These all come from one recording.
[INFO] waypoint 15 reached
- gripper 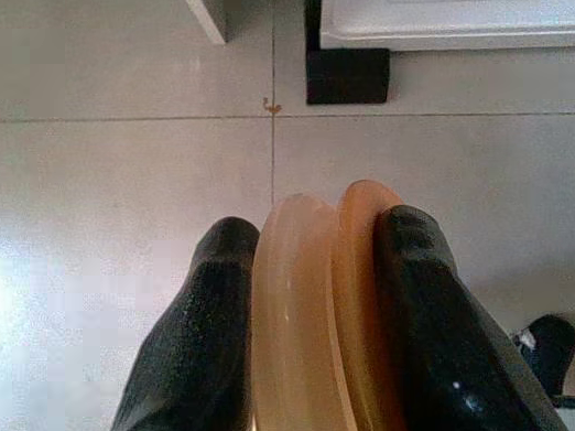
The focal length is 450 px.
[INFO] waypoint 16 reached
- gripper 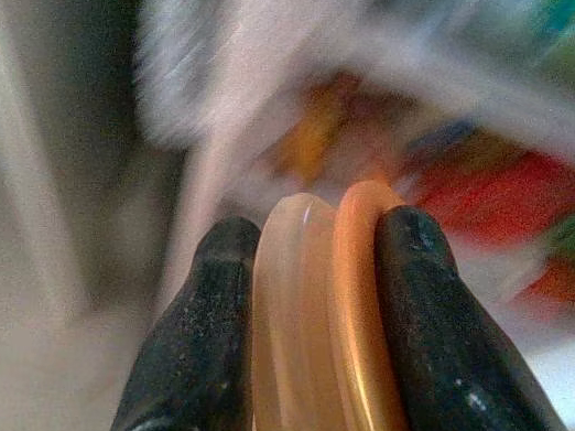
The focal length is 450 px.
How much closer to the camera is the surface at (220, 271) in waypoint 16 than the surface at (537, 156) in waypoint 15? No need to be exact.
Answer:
55 centimeters
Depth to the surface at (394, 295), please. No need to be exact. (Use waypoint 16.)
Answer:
7 centimeters
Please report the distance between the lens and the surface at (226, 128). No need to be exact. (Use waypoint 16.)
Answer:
26 centimeters
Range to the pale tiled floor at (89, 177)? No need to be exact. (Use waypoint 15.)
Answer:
67 centimeters
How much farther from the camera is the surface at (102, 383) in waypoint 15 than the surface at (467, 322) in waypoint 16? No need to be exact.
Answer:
62 centimeters
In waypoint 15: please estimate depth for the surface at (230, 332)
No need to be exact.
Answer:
6 centimeters
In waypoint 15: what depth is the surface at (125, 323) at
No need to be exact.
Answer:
67 centimeters
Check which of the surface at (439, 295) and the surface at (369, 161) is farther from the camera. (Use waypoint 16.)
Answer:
The surface at (369, 161)
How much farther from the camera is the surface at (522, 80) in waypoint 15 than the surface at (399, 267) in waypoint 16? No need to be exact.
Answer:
55 centimeters
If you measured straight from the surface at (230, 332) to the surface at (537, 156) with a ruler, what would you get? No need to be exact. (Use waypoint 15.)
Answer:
68 centimeters
